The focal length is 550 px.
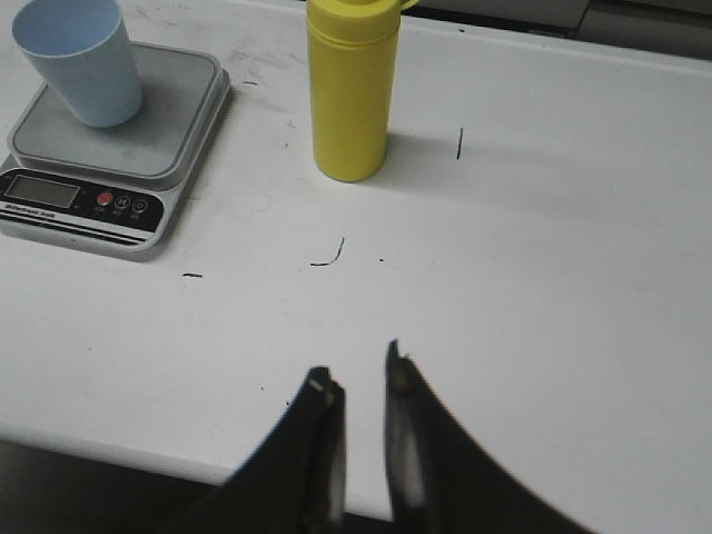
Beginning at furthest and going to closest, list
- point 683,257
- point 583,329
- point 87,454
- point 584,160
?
point 584,160
point 683,257
point 583,329
point 87,454

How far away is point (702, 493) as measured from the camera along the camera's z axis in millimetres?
353

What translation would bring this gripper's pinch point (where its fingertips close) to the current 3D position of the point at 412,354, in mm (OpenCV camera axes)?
(40, 41, 281)

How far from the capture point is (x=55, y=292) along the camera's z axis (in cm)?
41.4

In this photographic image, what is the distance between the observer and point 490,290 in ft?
1.394

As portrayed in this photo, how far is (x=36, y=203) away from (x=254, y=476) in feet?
1.412

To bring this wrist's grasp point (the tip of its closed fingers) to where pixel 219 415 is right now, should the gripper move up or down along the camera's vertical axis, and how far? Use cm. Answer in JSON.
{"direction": "down", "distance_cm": 7.7}

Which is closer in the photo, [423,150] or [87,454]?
[87,454]

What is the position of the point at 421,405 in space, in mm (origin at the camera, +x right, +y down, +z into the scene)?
(11, 25, 92)

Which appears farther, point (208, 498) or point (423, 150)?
point (423, 150)

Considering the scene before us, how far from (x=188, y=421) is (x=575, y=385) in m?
0.268

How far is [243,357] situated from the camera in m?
0.392

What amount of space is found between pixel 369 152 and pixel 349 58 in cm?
10.0

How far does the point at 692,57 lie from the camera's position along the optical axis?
572 mm

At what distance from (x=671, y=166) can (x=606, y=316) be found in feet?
0.570

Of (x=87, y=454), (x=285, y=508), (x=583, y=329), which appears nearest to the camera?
(x=285, y=508)

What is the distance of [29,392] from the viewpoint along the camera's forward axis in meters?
0.375

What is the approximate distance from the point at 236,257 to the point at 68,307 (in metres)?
0.126

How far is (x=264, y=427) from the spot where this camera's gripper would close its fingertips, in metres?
0.272

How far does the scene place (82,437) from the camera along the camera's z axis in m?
0.361

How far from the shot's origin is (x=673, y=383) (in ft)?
1.281

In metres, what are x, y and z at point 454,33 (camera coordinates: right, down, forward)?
(0.106, -0.230, 0.575)

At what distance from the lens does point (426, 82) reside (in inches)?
21.22

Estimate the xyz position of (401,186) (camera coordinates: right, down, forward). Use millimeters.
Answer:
(42, -59, 474)

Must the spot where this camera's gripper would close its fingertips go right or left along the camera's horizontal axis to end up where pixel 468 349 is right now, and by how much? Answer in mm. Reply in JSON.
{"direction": "right", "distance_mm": 82}

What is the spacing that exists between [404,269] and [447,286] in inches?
1.42
